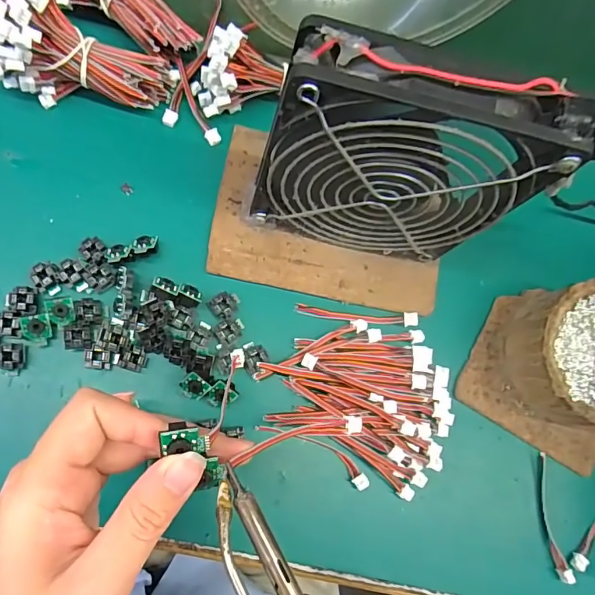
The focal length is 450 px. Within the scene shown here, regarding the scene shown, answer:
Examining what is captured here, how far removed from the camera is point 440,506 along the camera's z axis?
0.271m

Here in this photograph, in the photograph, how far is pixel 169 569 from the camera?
336 mm

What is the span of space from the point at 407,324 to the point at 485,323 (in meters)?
0.055

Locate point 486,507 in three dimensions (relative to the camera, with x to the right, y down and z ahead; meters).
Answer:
(0.113, 0.130, 0.276)

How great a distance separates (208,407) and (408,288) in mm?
146

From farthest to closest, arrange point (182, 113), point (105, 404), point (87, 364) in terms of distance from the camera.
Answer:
1. point (182, 113)
2. point (87, 364)
3. point (105, 404)

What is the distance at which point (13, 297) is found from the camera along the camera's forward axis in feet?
0.776

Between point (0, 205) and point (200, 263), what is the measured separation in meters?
0.122

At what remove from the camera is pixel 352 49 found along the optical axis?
0.185 metres

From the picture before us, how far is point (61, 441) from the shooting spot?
13.9cm

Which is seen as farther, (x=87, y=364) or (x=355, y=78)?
(x=87, y=364)

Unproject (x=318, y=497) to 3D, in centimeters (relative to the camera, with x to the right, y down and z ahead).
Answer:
(1.2, 11.9, 25.5)

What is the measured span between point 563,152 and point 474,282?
0.129 m

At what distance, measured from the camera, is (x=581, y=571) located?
0.273 m

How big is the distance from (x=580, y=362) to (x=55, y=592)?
0.313m

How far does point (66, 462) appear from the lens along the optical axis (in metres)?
0.137

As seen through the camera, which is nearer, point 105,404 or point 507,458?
point 105,404

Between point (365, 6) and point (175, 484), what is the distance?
29.6cm

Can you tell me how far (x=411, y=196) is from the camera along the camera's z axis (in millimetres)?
233

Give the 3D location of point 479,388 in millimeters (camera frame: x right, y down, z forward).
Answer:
(112, 60, 294)

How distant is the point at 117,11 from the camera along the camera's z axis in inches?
11.09

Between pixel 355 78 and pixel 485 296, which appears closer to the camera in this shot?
pixel 355 78

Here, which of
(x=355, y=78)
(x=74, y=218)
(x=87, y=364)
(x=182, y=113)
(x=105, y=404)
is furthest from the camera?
(x=182, y=113)
